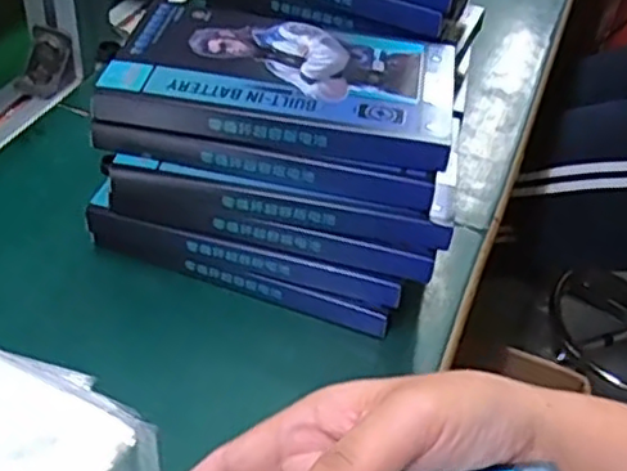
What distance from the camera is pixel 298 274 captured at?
394 millimetres

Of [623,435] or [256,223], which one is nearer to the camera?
[623,435]

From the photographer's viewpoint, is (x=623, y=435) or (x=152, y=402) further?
(x=152, y=402)

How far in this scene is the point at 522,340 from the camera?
4.690ft

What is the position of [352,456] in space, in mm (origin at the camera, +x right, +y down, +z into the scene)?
(13, 71, 253)

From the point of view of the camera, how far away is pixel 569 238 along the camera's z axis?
3.430ft

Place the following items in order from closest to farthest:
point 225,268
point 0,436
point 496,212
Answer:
1. point 0,436
2. point 225,268
3. point 496,212

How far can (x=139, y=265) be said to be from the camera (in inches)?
16.47

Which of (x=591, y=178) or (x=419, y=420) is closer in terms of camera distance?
(x=419, y=420)

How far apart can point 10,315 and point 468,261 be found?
0.247m

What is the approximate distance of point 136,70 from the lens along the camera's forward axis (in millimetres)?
373

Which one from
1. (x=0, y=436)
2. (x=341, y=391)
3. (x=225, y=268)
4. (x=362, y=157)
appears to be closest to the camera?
(x=341, y=391)

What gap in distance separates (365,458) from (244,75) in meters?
0.201

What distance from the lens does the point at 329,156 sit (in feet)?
1.191

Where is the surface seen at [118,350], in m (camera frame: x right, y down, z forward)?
(-0.093, 0.055, 0.375)

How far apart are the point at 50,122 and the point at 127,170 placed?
6.12 inches

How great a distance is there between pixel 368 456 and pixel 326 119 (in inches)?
6.35

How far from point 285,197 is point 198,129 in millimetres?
51

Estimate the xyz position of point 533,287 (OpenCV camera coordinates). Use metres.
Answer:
(0.400, 0.095, 1.430)

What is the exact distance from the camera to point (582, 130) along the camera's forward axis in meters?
1.027

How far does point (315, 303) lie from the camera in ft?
1.313

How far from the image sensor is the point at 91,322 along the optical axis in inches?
15.35
